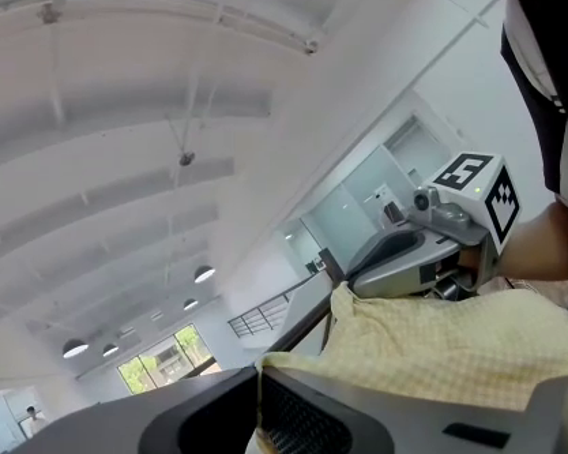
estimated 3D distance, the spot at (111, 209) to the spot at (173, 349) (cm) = 581
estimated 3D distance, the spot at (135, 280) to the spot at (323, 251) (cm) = 481
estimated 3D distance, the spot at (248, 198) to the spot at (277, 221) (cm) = 94
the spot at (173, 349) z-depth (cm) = 589
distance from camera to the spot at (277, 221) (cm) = 439
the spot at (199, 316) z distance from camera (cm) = 664
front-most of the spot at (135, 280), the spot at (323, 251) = spot at (323, 251)
